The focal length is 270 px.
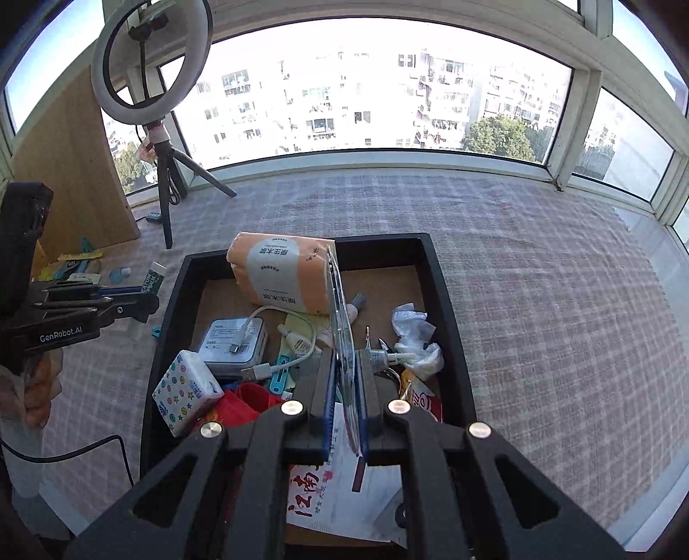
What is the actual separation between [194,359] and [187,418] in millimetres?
56

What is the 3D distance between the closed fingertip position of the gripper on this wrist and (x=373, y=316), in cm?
17.2

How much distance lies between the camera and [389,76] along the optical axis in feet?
1.20

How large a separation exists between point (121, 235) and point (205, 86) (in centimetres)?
36.2

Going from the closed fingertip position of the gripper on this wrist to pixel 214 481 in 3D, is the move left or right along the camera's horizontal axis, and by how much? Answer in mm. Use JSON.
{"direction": "left", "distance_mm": 35}

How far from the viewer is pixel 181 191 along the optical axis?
469mm

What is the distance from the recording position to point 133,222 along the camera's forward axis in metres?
0.42

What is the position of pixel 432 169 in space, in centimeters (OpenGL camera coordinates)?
(17.9, 23.9, -48.3)

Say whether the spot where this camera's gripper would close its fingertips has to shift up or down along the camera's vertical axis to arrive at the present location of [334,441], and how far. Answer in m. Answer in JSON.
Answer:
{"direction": "down", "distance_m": 0.091}

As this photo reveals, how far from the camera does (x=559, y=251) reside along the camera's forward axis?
1.135ft

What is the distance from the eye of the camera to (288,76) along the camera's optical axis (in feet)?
1.19

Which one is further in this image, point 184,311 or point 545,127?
point 545,127

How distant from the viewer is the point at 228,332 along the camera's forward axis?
10.42 inches

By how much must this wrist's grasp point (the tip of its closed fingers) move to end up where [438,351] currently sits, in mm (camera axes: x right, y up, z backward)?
(85, -23, -101)

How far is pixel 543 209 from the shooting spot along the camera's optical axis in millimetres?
411

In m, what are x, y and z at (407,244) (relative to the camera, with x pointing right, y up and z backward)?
(0.075, 0.051, -0.314)

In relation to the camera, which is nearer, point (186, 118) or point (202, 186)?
point (186, 118)

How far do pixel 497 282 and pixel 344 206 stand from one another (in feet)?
0.86

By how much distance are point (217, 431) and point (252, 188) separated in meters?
0.50

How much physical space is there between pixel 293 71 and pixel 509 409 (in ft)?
1.97

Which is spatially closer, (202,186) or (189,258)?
(189,258)

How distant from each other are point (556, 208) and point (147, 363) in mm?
777

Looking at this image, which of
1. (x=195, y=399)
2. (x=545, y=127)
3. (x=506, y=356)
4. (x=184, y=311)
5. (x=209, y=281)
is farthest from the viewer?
(x=545, y=127)

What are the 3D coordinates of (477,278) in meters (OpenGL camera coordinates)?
(0.177, 0.011, -0.326)

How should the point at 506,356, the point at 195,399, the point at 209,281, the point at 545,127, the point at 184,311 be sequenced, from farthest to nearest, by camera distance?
the point at 545,127 → the point at 209,281 → the point at 184,311 → the point at 506,356 → the point at 195,399

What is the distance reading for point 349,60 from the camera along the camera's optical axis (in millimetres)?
341

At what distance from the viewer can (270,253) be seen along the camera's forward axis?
248mm
